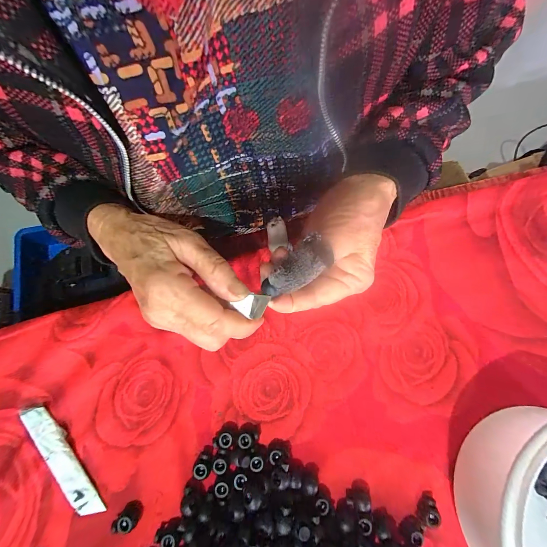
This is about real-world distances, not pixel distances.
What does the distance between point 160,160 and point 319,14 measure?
0.121 m

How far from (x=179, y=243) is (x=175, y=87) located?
0.088 meters

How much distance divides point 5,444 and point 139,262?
8.53 inches

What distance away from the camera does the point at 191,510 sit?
8.33 inches

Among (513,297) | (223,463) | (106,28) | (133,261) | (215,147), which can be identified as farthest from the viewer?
(513,297)

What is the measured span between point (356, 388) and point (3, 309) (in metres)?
0.653

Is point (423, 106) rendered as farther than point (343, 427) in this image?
No

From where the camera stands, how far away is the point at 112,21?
0.408 feet

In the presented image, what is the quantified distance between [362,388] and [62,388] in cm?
27.1

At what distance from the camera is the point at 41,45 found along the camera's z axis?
121mm

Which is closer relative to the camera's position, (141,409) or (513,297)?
(141,409)

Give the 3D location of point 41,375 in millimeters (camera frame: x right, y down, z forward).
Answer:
(-207, 92, 236)

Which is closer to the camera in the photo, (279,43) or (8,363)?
(279,43)

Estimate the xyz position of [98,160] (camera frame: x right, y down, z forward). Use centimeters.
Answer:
(-13.1, -8.5, 19.7)

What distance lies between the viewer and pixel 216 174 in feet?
0.705

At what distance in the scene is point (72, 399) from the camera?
0.760 ft

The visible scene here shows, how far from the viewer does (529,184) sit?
0.283m

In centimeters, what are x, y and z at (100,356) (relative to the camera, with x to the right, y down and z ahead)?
(-15.9, 7.6, 24.1)

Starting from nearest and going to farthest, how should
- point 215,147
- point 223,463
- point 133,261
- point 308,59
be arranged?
point 308,59
point 133,261
point 215,147
point 223,463

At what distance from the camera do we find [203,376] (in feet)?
0.806

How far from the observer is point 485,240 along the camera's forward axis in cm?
27.7

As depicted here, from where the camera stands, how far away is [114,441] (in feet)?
0.742
